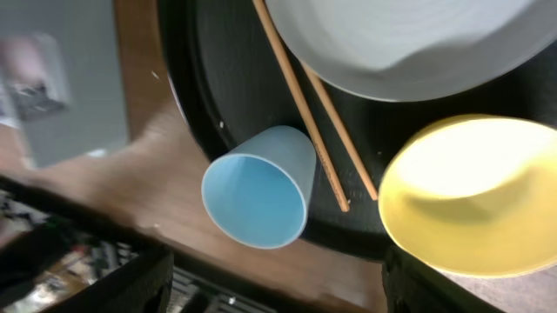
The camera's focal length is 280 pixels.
[INFO] the yellow bowl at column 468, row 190 sideways distance from gripper: right 0.154 meters
[INFO] fingertip plane to the yellow bowl: 0.122 meters
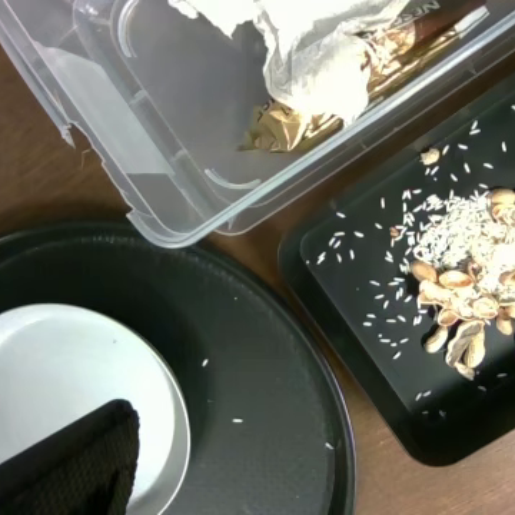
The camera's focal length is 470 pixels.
[INFO] the plate at column 52, row 359 sideways distance from gripper: left 0.207 meters
[INFO] fingertip plane to the plate at column 52, row 359: 0.206 meters
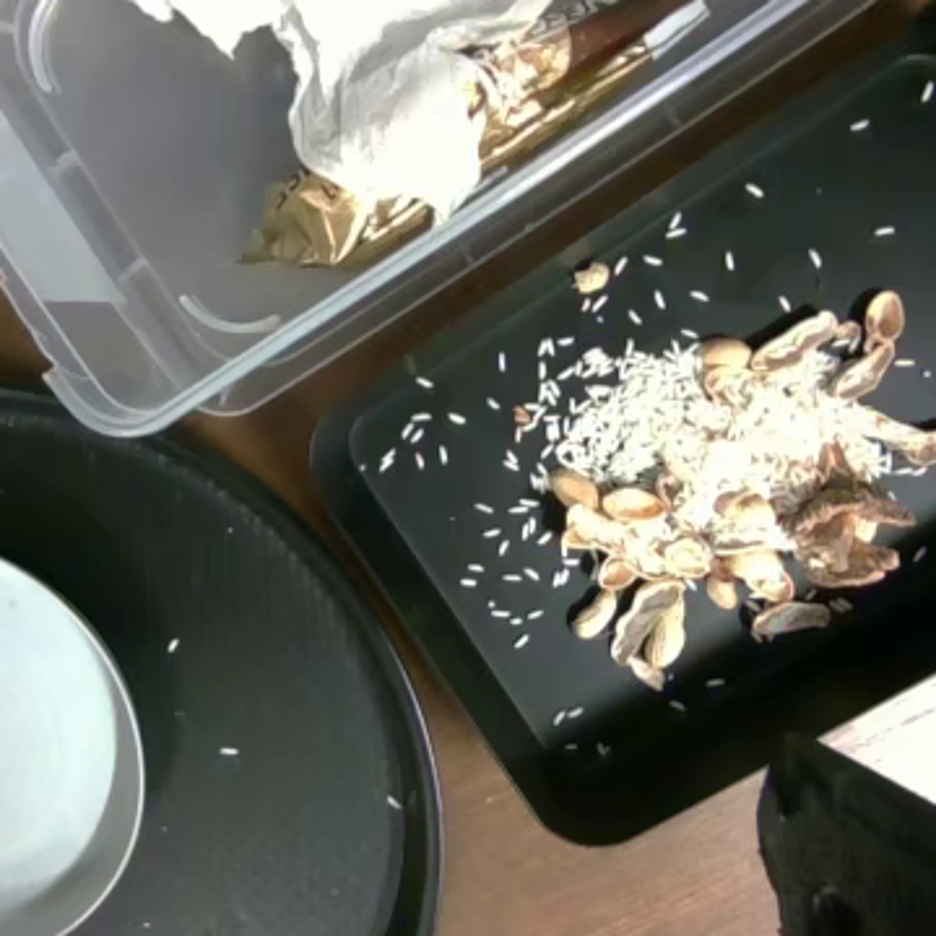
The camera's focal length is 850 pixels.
[INFO] the tray at column 913, row 170 sideways distance from gripper: right 0.193 meters
[INFO] fingertip plane to the tray at column 913, row 170: 0.239 meters
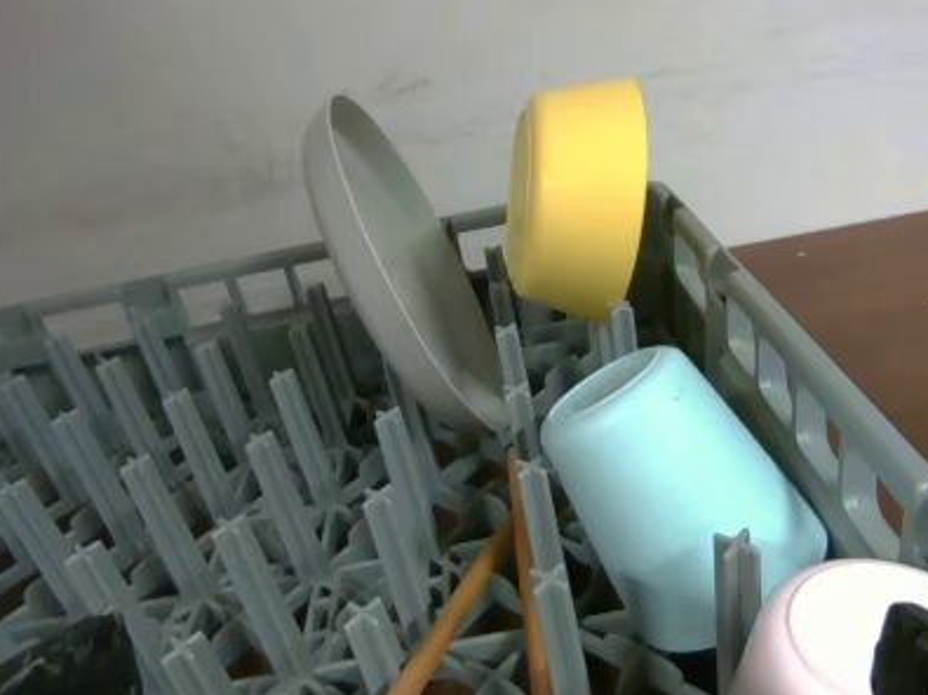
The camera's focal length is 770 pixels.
[INFO] the yellow bowl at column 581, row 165 sideways distance from gripper: right 0.030 meters
[INFO] fingertip plane to the yellow bowl: 0.266 meters
